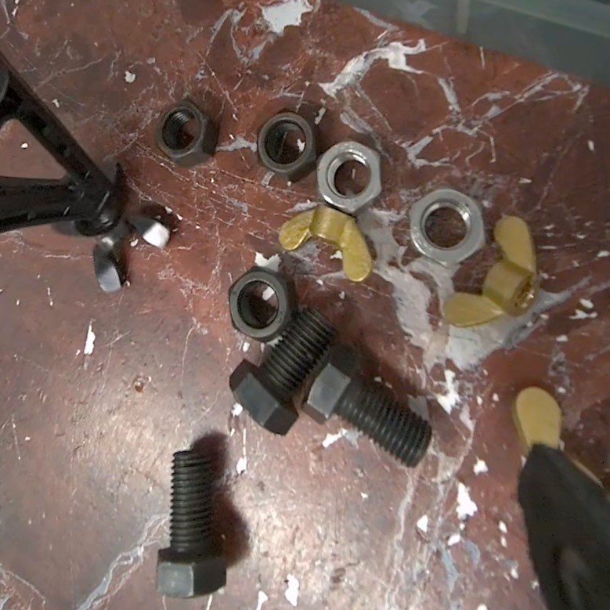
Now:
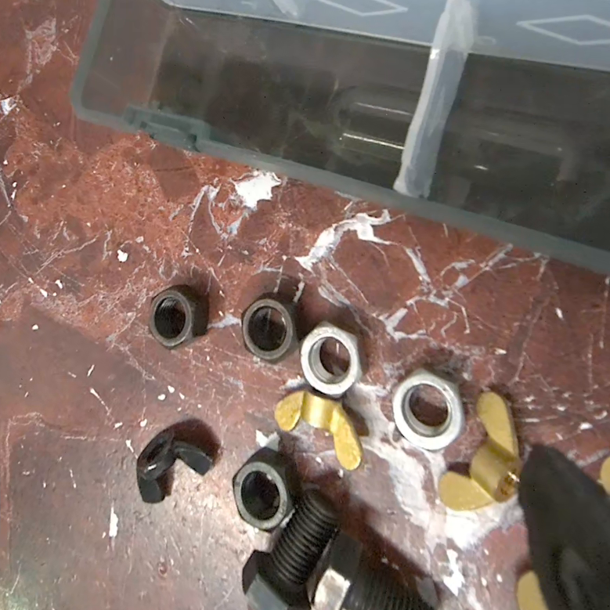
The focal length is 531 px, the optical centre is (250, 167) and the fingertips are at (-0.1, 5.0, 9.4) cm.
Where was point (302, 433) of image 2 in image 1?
[306, 255]
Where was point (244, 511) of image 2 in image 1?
[238, 320]
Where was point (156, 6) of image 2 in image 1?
out of view
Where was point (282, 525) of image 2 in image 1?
[277, 337]
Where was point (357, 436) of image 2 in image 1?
[366, 253]
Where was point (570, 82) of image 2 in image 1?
out of view
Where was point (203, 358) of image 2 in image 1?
[207, 180]
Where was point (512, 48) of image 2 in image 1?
out of view
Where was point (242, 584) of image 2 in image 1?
[229, 390]
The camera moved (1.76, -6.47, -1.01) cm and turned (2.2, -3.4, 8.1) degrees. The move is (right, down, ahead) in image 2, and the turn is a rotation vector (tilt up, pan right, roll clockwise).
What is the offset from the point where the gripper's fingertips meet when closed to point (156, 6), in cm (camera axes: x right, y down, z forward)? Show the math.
Same point in image 1: out of view, so can't triangulate
Depth ≈ 26.0 cm
Right of the camera ≈ -4.6 cm
Down from the camera ≈ -7.4 cm
Offset = (right, down, depth) - fingertips = (-4.6, -7.4, 26.0) - (-0.1, 5.0, 9.4) = (-4.5, -12.4, 16.6) cm
Is that point where the fingertips would close? no
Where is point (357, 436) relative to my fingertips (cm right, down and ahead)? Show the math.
Same point in image 1: (366, 253)
Lens distortion: small
With the camera's turn undone = (366, 253) rotated by (-2.2, 3.4, -8.1) degrees = (413, 256)
Shift in y = 256 - 436 = -180 px
Pixels from centre = 256 - 167 = 89 px
Depth = (focal length × move down - pixels from centre × move ahead) / shift = (531 × (-6.47) - 89 × (-1.01)) / (-180) = (-3435.57 - (-89.89)) / (-180) = -3345.68 / (-180) = 18.6 cm
Right of the camera ≈ 3.8 cm
Down from the camera ≈ 8.8 cm
Offset = (right, down, depth) - fingertips = (3.8, 8.8, 18.6) - (-0.1, 5.0, 9.4) = (3.9, 3.8, 9.2) cm
Is that point where the fingertips would close? no
